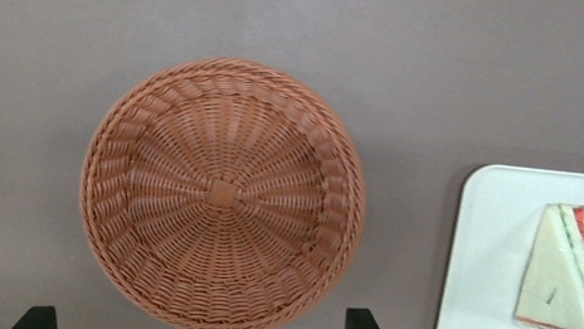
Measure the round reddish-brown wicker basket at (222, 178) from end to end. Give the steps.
Physical size ≈ 28.9 cm
Endpoints: (123, 97), (321, 295)
Size in the image = √((321 - 123)² + (295 - 97)²) = 280 px
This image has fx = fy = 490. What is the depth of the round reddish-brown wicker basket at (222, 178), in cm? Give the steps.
Depth = focal length × physical size / size in the image = 490 × 28.9 / 280 = 50.6 cm
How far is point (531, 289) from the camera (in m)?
0.54
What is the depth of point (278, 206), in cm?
54.1
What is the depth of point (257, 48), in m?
0.53
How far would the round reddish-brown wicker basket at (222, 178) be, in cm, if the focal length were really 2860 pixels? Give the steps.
Depth = focal length × physical size / size in the image = 2860 × 28.9 / 280 = 295.2 cm
